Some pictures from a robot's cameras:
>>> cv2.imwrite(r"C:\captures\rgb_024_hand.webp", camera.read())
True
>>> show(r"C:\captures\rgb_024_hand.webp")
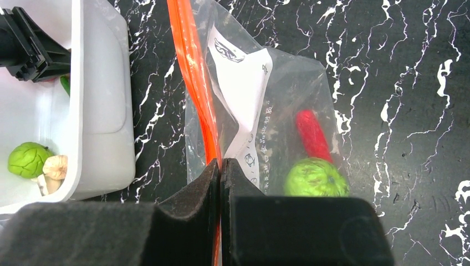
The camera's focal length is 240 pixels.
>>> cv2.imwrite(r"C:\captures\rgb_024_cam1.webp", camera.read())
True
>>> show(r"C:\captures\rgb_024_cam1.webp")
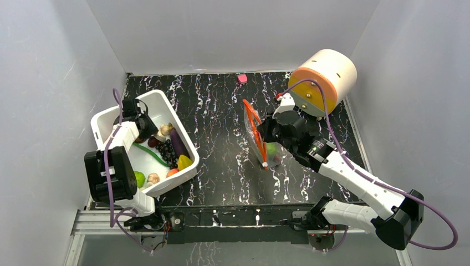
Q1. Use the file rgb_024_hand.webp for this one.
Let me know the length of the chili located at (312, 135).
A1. ~7.7 centimeters

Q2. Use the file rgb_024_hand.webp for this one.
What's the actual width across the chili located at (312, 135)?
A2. ~3.3 centimeters

